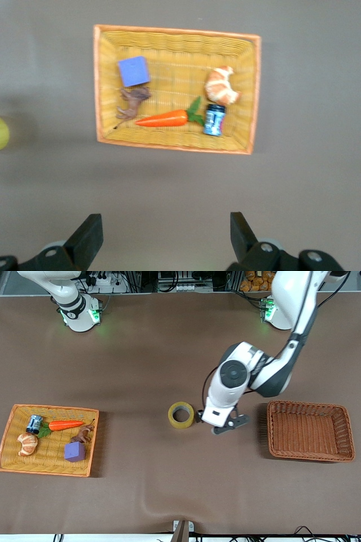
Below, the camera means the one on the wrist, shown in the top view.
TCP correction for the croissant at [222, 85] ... 117 mm right / 142 mm up
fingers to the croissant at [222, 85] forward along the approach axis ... 403 mm
